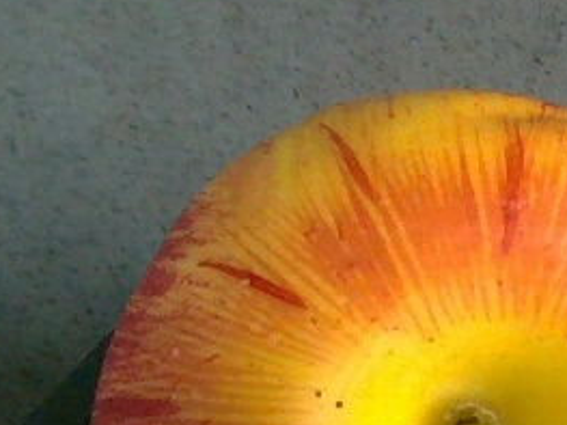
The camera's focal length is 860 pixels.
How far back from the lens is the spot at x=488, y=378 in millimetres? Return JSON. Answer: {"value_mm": 68}
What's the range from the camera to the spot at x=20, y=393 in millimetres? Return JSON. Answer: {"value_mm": 260}
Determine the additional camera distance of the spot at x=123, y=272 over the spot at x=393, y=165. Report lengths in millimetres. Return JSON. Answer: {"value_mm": 210}
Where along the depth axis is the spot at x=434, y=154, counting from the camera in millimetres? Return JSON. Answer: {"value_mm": 70}
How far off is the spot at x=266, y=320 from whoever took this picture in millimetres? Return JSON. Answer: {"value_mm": 68}
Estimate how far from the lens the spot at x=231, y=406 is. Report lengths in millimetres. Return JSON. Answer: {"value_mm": 67}
